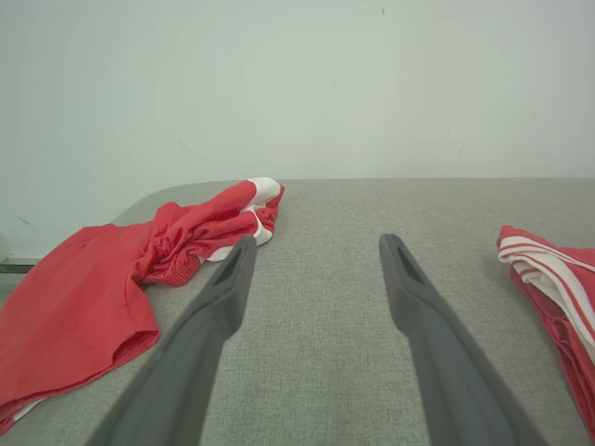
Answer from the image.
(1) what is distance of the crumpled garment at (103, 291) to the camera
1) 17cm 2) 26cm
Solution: 2) 26cm
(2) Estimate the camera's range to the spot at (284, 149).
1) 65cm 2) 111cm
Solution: 1) 65cm
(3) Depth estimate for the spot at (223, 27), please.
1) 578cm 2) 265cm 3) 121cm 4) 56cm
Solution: 4) 56cm
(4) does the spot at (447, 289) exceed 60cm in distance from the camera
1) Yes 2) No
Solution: 2) No
